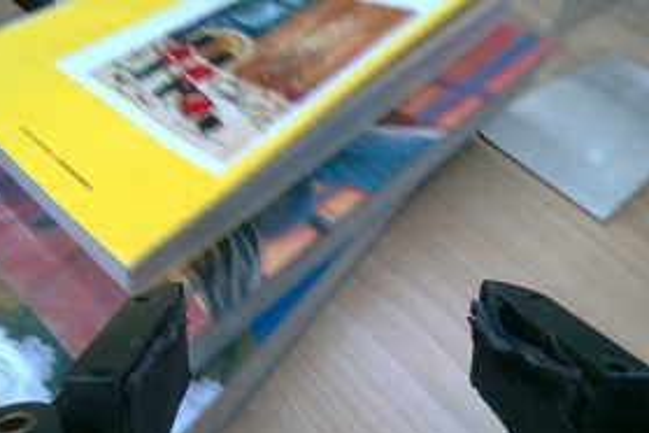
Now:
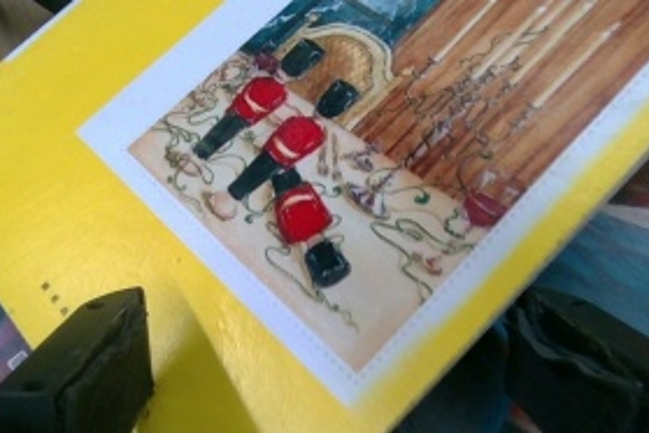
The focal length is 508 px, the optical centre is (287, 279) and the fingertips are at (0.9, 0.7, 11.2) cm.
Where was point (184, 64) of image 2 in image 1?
[129, 38]
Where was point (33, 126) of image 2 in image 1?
[25, 54]
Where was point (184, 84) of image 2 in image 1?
[128, 46]
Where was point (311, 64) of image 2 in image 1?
[207, 43]
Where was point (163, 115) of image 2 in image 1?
[114, 59]
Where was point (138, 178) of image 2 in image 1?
[96, 86]
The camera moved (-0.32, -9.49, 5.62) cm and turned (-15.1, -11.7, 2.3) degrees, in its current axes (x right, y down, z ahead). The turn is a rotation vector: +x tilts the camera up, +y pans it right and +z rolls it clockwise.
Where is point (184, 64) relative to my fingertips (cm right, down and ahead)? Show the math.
In image 1: (129, 38)
Lens distortion: small
Without the rotation = (129, 38) rotated by (15.1, 11.7, -2.3) degrees = (207, -131)
Shift in y = -131 - 64 = -195 px
Pixels from centre = -131 - 279 = -410 px
Depth = (focal length * move down - pixels from centre * move ahead) / shift = (508 * (-9.49) - (-410) * 5.62) / (-195) = (-4820.92 - (-2304.2)) / (-195) = -2516.72 / (-195) = 12.9 cm
Right of the camera = (x - centre x) * depth / focal length = (184 - 287) * 12.9 / 508 = -2.6 cm
Down from the camera = (y - centre y) * depth / focal length = (64 - 279) * 12.9 / 508 = -5.5 cm
From the fingertips = (right, down, depth) - fingertips = (-2.6, -5.5, 12.9) - (0.9, 0.7, 11.2) = (-3.5, -6.2, 1.7) cm
Would closing now pinch that exact spot? no
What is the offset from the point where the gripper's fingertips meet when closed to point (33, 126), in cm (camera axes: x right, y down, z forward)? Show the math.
In image 1: (25, 54)
Lens distortion: small
Without the rotation = (25, 54) rotated by (15.1, 11.7, -2.3) degrees = (104, -91)
Shift in y = -91 - 126 = -217 px
Pixels from centre = -91 - 279 = -370 px
Depth = (focal length * move down - pixels from centre * move ahead) / shift = (508 * (-9.49) - (-370) * 5.62) / (-217) = (-4820.92 - (-2079.4)) / (-217) = -2741.52 / (-217) = 12.6 cm
Right of the camera = (x - centre x) * depth / focal length = (33 - 287) * 12.6 / 508 = -6.3 cm
Down from the camera = (y - centre y) * depth / focal length = (126 - 279) * 12.6 / 508 = -3.8 cm
From the fingertips = (right, down, depth) - fingertips = (-6.3, -3.8, 12.6) - (0.9, 0.7, 11.2) = (-7.2, -4.5, 1.4) cm
Would closing now pinch that exact spot? no
